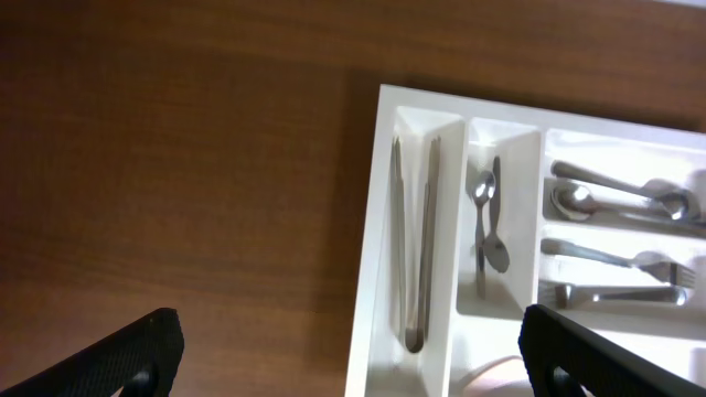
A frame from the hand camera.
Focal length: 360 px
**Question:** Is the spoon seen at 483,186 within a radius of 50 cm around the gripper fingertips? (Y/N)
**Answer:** Y

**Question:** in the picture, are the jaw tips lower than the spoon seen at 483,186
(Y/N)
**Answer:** Y

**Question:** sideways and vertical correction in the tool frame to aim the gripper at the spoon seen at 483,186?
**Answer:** right by 14.6 cm, down by 9.3 cm

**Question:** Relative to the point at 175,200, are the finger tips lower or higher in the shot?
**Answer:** lower

